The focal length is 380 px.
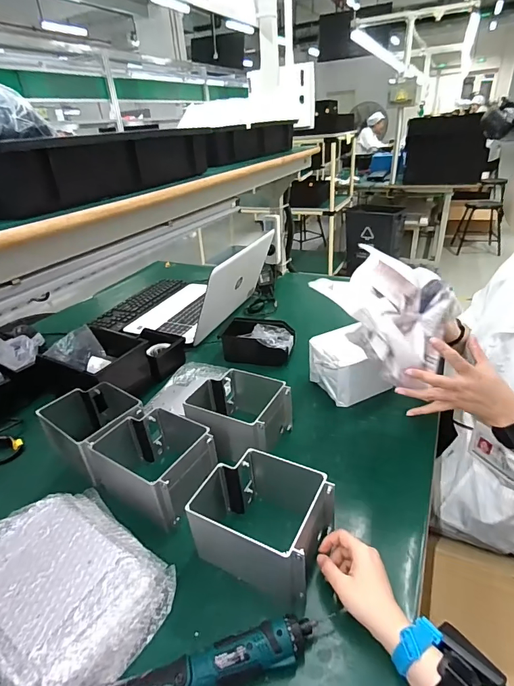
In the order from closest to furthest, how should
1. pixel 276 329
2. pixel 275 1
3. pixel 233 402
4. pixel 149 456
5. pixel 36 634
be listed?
pixel 36 634
pixel 149 456
pixel 233 402
pixel 276 329
pixel 275 1

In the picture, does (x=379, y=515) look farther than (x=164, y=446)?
No

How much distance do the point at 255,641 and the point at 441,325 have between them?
1.677 feet

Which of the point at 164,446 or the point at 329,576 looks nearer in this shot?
the point at 329,576

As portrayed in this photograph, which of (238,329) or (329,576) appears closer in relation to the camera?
(329,576)

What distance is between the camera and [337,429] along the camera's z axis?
0.737 meters

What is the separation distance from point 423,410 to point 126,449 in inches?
19.29

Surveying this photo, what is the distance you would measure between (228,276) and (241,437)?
46.6 centimetres

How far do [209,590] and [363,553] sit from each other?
210 mm

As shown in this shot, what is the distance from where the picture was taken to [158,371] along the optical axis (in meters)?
0.879

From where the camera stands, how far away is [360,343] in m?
0.653

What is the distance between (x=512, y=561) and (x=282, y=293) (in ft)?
2.991

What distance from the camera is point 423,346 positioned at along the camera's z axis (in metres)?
0.575

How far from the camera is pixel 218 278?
35.90 inches

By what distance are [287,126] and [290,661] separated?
44.70 inches

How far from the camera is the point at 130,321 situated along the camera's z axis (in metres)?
1.150

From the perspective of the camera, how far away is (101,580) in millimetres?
441

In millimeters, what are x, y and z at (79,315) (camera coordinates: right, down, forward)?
(-620, -96, 1338)

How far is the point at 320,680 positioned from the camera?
0.408 meters

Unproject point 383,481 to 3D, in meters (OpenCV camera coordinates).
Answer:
(0.205, 0.225, 0.624)

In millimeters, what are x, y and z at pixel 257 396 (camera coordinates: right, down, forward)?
(1, 110, 780)

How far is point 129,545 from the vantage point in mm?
490

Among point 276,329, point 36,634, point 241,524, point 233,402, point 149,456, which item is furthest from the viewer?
point 276,329
